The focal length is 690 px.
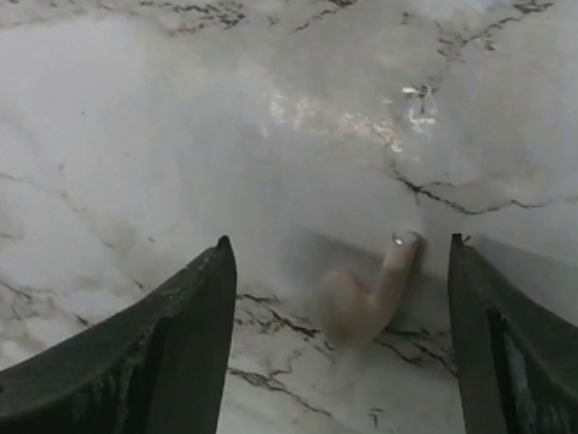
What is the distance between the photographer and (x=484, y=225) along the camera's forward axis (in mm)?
145

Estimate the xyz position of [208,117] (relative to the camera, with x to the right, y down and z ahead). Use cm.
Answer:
(-2.0, -2.5, 17.5)

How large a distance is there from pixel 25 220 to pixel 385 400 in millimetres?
125

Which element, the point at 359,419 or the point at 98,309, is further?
the point at 98,309

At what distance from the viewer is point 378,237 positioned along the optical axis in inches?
6.28

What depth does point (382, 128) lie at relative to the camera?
0.496 ft

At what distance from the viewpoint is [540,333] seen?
9.3cm

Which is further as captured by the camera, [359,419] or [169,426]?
[359,419]

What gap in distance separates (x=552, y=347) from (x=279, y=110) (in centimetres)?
9.4

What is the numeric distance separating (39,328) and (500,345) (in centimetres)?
17.8

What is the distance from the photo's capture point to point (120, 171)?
0.640 feet

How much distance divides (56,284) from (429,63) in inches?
5.50

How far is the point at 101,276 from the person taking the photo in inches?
8.29

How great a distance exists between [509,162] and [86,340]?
8.8 centimetres

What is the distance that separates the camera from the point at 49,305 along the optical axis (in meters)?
0.227

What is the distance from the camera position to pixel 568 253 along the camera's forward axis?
0.450ft

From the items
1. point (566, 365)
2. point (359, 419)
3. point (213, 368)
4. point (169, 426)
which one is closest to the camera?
point (566, 365)

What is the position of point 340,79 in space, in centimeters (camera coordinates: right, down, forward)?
(1.2, -3.1, 15.3)

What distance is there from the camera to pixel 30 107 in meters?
0.206

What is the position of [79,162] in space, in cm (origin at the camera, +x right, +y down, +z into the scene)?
(-5.9, -1.6, 20.2)

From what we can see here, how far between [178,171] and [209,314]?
0.214 ft

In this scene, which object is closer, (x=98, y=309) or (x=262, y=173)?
(x=262, y=173)

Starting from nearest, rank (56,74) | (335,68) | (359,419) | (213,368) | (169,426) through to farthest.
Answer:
1. (169,426)
2. (213,368)
3. (335,68)
4. (359,419)
5. (56,74)
